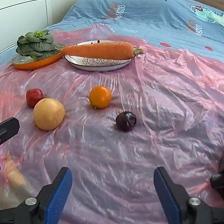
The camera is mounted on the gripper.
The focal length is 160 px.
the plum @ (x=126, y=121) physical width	3 centimeters.
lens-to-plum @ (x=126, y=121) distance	23 centimeters.
